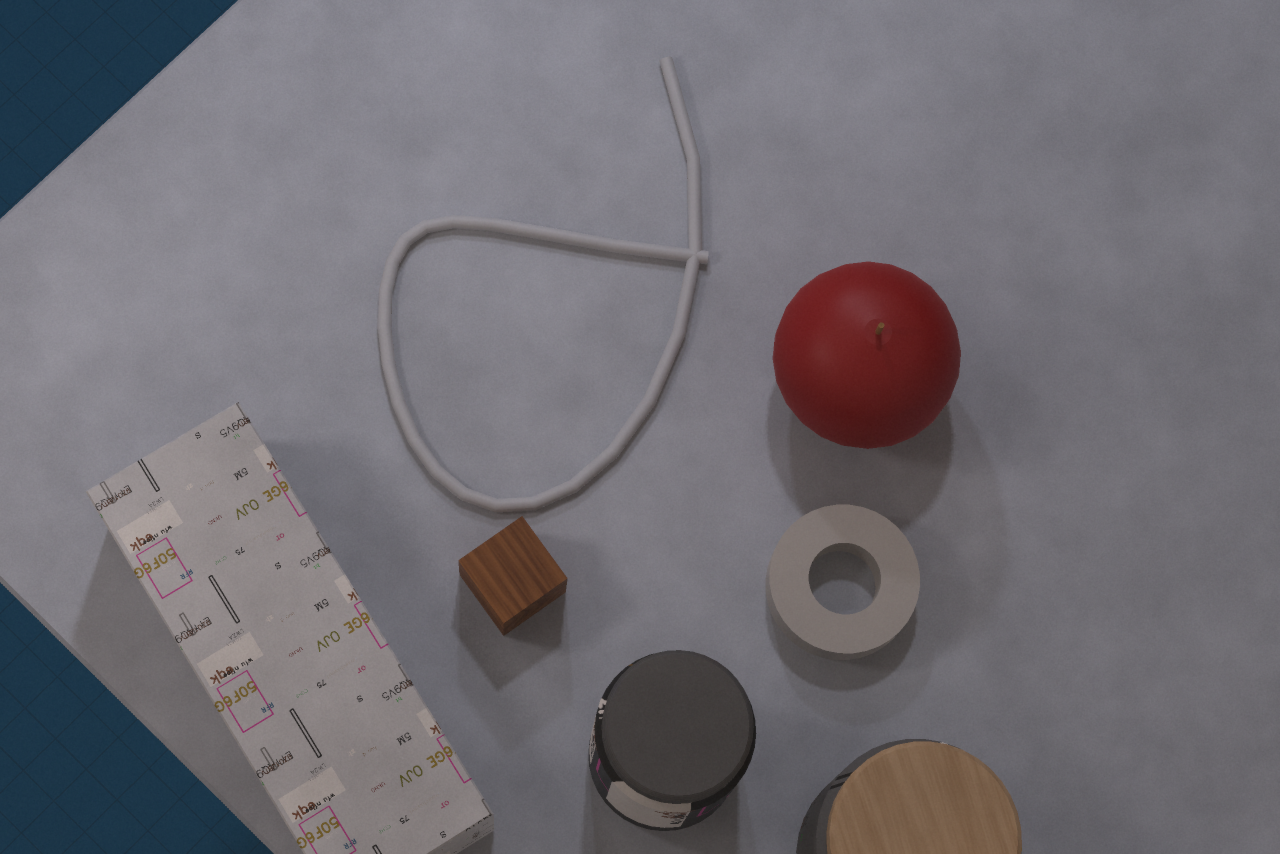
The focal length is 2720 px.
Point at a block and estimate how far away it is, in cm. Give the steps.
Pixel: (512, 575)
Opposite edges: (488, 540), (538, 611)
Size in pixels = sqrt((538 - 488)**2 + (611 - 540)**2) = 87 px
Physical size ~ 3.8 cm
Distance = focal length * physical size / size in pixels = 2720 * 3.8 / 87 = 118.8 cm
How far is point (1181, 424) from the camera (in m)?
1.24
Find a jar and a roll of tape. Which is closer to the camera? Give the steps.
Jar: pixel (671, 740), depth ~ 108.5 cm
Roll of tape: pixel (859, 541), depth ~ 119.7 cm
Comparison: 108.5 < 119.7
Closer to the camera: jar
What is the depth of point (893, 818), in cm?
108.5
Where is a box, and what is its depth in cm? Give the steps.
Pixel: (288, 648)
Opposite edges: (216, 706), (368, 612)
Size in pixels = sqrt((368 - 216)**2 + (706 - 612)**2) = 179 px
Physical size ~ 7.3 cm
Distance = focal length * physical size / size in pixels = 2720 * 7.3 / 179 = 110.9 cm
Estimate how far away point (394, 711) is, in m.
1.12
